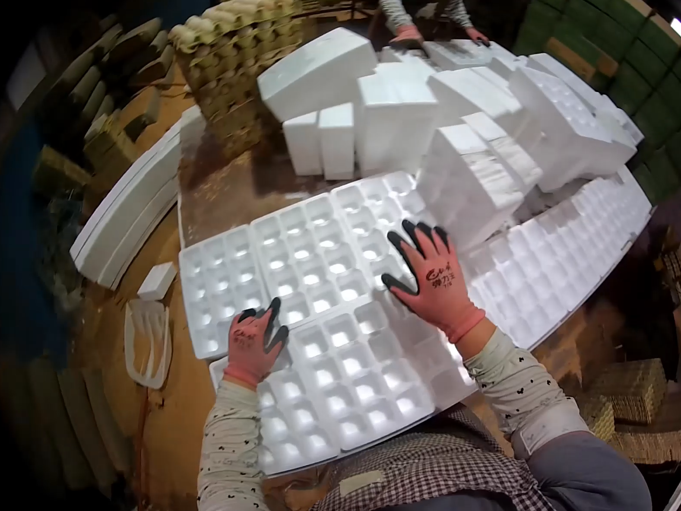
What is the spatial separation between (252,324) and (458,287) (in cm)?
33.2

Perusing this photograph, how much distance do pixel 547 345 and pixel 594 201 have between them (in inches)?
45.70

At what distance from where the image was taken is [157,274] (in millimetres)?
1286

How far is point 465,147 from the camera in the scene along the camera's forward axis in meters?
0.377

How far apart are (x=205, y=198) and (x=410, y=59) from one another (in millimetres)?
713

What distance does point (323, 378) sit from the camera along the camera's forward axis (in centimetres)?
49.7

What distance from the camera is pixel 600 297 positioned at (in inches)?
51.95

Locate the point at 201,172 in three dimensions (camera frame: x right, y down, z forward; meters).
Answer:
(-0.429, -0.247, 0.701)

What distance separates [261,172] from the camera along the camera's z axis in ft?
2.277

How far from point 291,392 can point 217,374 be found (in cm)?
14.9

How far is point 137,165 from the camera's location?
1264mm

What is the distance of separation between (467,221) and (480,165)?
0.114m

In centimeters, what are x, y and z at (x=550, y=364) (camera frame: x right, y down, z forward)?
(130.1, 69.2, 118.2)

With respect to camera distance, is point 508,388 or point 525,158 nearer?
point 508,388

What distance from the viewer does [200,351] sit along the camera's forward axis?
45.0cm

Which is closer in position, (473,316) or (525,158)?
(473,316)

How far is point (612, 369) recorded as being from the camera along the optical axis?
39.00 inches

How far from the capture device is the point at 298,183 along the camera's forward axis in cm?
66.0

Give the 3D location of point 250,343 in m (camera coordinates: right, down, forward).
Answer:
(-0.151, 0.141, 0.403)

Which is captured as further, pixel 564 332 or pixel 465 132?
pixel 564 332

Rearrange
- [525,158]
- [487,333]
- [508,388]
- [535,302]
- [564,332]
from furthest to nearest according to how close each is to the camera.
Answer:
[564,332], [535,302], [525,158], [487,333], [508,388]

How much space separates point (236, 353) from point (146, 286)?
123.0cm

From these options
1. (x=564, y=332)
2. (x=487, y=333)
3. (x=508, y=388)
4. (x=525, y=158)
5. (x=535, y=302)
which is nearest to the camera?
(x=508, y=388)
